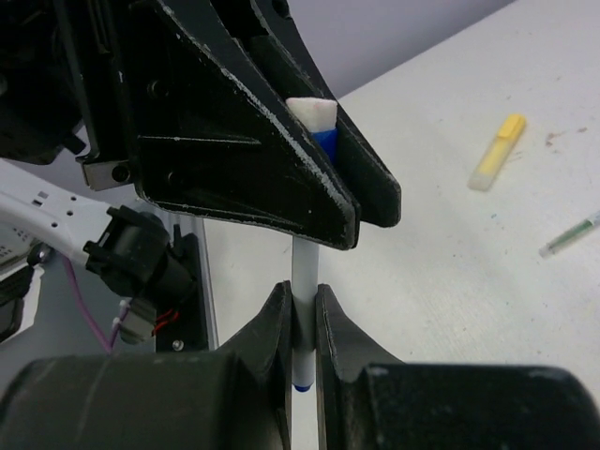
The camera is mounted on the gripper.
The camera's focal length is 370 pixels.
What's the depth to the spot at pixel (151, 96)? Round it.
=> approx. 12 cm
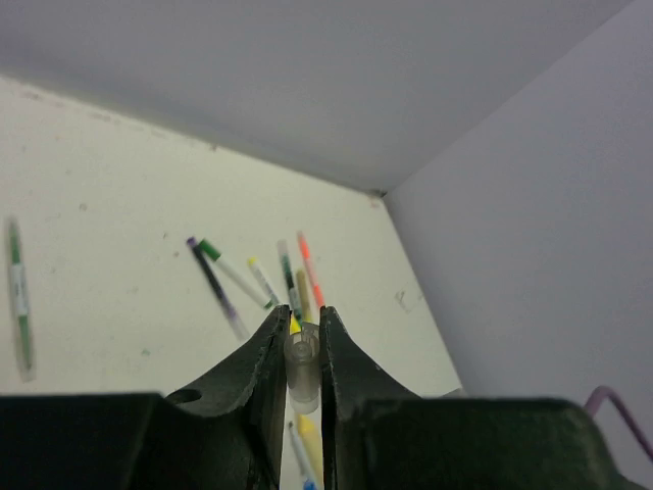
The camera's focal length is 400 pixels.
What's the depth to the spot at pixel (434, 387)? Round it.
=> approx. 69 cm
